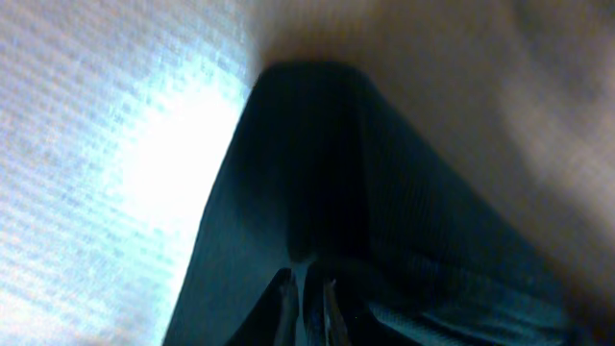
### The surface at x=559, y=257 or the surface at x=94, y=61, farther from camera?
surface at x=559, y=257

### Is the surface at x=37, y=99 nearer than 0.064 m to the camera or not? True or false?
false

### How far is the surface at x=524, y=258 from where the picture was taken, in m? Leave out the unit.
0.123

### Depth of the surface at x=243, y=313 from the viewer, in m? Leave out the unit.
0.129

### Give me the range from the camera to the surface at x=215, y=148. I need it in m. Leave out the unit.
0.099

